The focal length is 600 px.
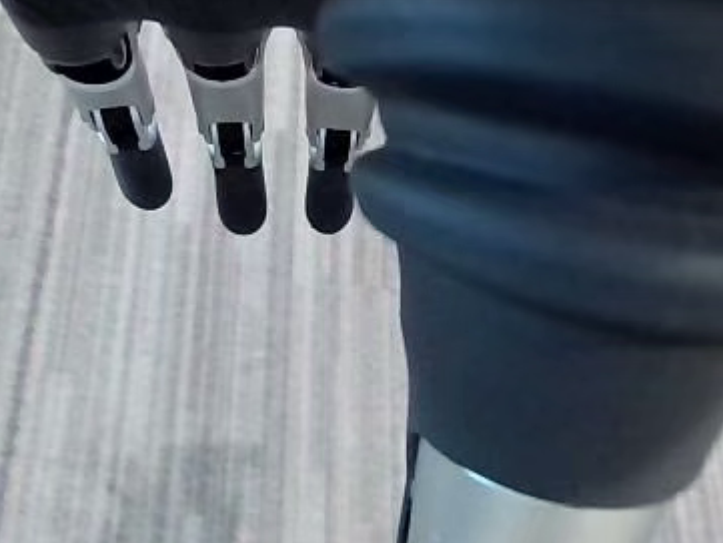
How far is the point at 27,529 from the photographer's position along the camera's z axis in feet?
1.551

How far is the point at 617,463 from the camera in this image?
0.205 feet

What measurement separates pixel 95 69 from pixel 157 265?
18.26 inches

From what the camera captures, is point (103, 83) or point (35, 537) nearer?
point (103, 83)

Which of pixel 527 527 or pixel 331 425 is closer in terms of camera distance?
pixel 527 527

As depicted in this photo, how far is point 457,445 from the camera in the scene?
0.069m

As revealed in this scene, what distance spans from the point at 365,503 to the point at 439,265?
540mm

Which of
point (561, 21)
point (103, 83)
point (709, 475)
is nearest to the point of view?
point (561, 21)

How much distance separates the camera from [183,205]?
1.993ft

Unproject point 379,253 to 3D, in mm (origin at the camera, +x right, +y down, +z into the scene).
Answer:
(20, -18, 651)

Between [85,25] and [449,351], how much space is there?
7.9cm

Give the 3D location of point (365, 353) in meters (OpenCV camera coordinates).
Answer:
(0.004, 0.084, 0.606)

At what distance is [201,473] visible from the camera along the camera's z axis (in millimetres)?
523

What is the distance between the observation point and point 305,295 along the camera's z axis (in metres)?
0.610

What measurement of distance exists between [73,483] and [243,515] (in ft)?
0.472

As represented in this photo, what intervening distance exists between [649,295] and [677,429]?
0.020 meters

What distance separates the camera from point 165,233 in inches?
23.33

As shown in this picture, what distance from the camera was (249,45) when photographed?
0.443 ft

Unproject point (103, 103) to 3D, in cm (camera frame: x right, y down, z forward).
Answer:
(-6.3, -4.0, 14.9)

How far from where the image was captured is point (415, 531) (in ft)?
0.260

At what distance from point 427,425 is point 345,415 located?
1.709 ft

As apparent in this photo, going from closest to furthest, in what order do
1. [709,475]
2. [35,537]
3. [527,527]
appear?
[527,527], [35,537], [709,475]

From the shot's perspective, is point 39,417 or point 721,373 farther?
point 39,417
